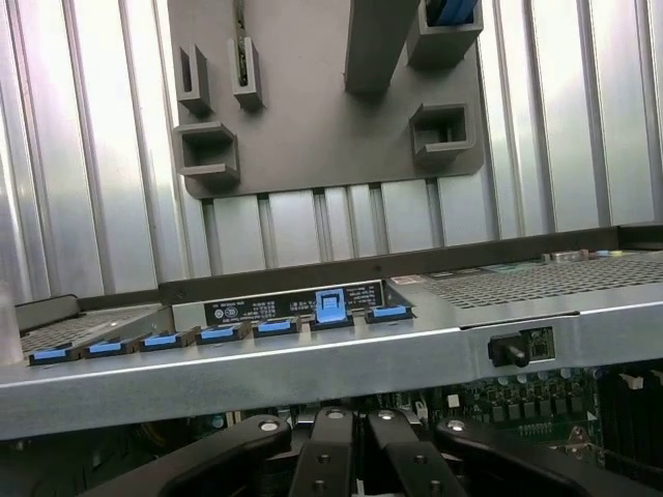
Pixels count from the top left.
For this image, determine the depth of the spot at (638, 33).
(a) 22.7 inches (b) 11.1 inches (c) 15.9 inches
(b)
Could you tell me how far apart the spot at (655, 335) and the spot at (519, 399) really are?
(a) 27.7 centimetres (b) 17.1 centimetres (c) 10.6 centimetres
(b)
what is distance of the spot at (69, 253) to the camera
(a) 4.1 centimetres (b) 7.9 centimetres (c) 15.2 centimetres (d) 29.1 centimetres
(d)
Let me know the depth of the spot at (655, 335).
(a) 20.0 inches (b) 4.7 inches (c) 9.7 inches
(b)
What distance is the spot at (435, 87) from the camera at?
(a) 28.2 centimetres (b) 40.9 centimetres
(a)
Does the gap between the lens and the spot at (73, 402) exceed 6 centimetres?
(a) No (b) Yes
(b)
